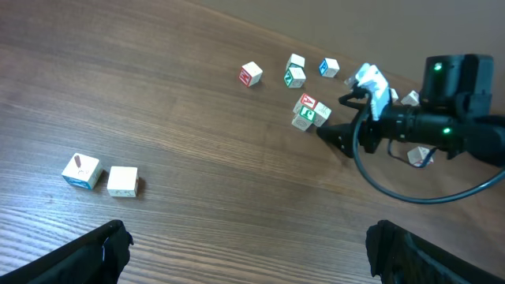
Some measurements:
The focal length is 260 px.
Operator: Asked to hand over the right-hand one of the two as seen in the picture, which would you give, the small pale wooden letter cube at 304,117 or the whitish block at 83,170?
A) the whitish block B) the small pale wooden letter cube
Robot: B) the small pale wooden letter cube
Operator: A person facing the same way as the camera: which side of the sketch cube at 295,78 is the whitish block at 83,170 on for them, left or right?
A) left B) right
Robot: A) left
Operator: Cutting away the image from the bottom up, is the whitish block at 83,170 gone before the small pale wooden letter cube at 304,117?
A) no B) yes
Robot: B) yes
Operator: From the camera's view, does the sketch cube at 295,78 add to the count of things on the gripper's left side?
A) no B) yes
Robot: A) no
